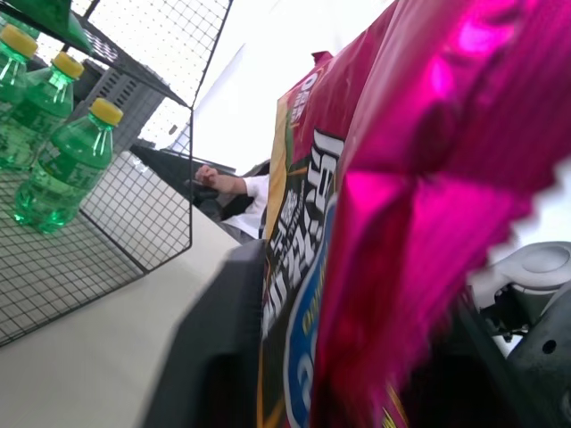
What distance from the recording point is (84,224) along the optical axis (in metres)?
0.43

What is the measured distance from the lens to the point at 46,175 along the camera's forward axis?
0.35 meters

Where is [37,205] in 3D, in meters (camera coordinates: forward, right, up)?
(0.360, -0.257, 0.011)

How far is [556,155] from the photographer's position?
0.203 feet

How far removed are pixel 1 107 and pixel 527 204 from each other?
43.5 centimetres

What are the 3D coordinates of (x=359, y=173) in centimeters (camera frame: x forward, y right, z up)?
(7.4, 1.6, 0.9)

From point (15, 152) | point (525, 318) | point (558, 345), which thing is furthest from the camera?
point (15, 152)

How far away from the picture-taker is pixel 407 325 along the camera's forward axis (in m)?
0.07

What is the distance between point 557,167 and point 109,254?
1.482 feet

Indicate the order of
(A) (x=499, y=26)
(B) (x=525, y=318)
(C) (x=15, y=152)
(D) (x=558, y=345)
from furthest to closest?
1. (C) (x=15, y=152)
2. (B) (x=525, y=318)
3. (D) (x=558, y=345)
4. (A) (x=499, y=26)

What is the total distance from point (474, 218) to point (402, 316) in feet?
0.08

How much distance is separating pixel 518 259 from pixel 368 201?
32.7cm

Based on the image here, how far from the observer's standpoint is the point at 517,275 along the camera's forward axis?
12.47 inches

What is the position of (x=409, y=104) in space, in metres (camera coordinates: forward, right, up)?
(0.068, 0.024, 0.022)

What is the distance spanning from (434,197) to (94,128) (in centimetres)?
36.7

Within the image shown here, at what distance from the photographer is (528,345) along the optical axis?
224 millimetres

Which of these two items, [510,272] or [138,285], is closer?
[510,272]

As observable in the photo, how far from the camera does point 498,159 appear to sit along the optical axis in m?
0.06

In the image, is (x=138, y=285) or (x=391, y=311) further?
(x=138, y=285)

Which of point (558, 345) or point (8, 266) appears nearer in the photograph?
point (558, 345)

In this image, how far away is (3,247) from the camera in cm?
32.0

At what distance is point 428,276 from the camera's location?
0.07 meters

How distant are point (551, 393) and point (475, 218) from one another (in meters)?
0.20
